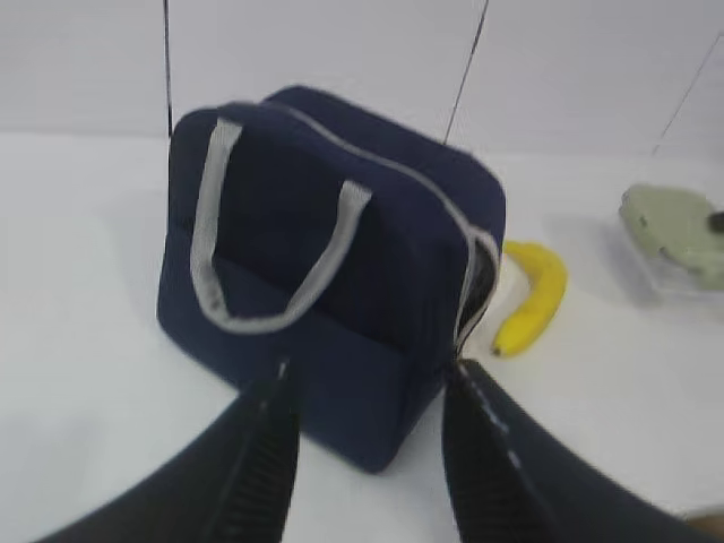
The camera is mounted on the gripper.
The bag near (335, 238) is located 0.198 metres from the end effector's fingertips.
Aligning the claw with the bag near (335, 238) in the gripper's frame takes 0.019 metres left and 0.032 metres down.
